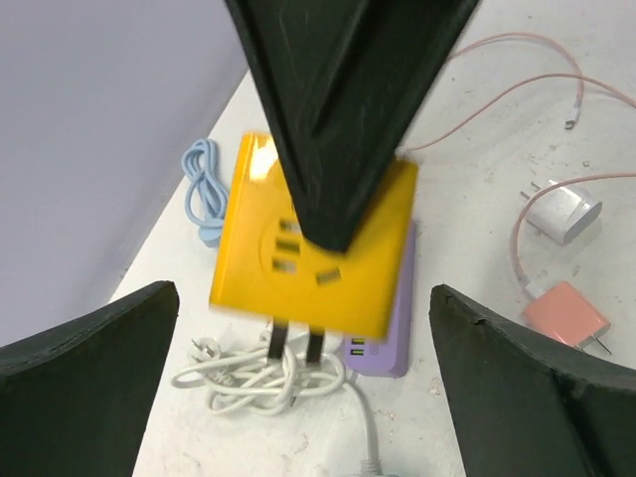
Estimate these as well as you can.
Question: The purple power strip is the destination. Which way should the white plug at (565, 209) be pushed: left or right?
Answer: Left

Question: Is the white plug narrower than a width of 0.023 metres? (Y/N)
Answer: N

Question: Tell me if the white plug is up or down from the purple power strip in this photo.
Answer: Up

